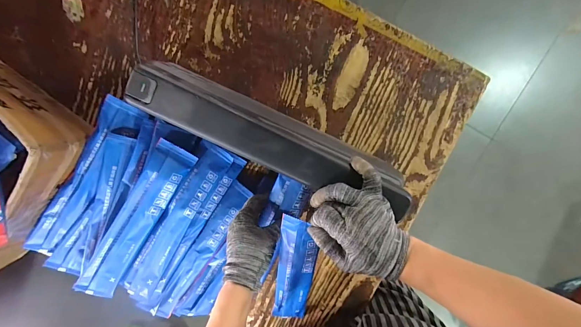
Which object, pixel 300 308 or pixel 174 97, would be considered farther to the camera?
pixel 300 308

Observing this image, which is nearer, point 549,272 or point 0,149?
point 0,149

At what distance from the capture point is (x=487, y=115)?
1.253 metres

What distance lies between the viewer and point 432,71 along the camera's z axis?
1.569 feet

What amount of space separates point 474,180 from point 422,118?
0.999m

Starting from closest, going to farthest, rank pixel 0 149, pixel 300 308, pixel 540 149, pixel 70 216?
1. pixel 0 149
2. pixel 70 216
3. pixel 300 308
4. pixel 540 149

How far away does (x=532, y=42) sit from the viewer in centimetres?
112.6

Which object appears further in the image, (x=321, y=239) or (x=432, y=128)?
(x=432, y=128)

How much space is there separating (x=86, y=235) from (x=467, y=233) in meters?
1.473

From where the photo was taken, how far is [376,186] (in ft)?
1.113

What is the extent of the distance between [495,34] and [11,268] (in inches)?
89.24

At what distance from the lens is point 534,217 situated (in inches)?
51.47

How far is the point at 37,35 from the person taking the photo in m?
0.426

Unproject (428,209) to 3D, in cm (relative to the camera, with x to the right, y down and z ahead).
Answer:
(68.3, 22.6, 140.7)

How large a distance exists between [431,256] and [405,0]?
1.060 metres

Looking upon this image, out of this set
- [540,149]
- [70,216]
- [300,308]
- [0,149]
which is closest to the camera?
[0,149]

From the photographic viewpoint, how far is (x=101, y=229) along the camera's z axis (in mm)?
439

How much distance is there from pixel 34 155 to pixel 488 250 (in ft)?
5.368

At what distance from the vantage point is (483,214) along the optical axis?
1.307 metres

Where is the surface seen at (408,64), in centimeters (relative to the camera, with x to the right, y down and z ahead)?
(19.7, -16.5, 47.4)

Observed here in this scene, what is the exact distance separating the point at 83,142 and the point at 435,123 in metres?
0.560

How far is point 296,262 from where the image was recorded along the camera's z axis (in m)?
0.394

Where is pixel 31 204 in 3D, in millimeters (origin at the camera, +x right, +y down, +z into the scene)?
(-357, 57, 386)
